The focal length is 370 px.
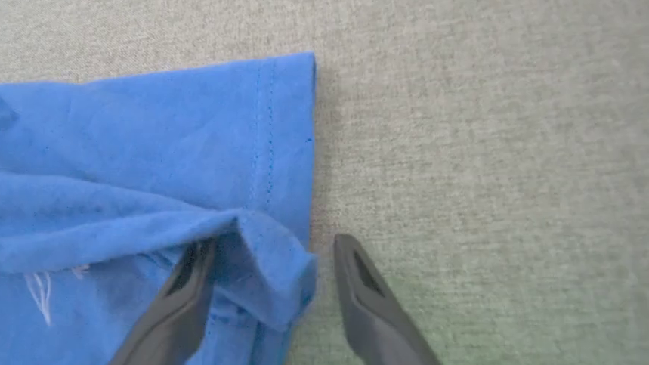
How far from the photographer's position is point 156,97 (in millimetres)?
129

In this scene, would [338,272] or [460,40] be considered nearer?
[338,272]

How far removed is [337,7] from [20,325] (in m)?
0.152

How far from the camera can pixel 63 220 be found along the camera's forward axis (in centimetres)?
11.3

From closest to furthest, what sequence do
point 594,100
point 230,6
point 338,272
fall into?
point 338,272 < point 594,100 < point 230,6

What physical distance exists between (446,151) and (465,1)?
0.191 feet

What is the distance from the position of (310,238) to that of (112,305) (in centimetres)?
6.2

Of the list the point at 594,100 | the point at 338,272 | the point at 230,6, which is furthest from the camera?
the point at 230,6

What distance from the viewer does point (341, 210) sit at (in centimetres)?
10.7

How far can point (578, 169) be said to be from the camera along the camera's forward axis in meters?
0.104

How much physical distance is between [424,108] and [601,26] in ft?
0.194

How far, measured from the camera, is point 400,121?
0.116 metres

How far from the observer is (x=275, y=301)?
0.094 meters

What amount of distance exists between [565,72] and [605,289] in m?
0.061

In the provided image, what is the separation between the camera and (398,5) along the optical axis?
0.135m

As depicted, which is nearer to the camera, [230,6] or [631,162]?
[631,162]

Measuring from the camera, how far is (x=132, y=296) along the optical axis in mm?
104

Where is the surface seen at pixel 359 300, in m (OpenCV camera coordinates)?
(0.007, 0.025, 0.081)

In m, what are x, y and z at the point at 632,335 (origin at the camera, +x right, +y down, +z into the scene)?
(0.069, 0.034, 0.088)

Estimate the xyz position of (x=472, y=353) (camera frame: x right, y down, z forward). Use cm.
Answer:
(3.4, 4.0, 9.0)

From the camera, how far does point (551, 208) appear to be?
0.101 m

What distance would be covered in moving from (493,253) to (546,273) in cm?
1.2

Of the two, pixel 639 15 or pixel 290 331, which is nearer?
pixel 290 331
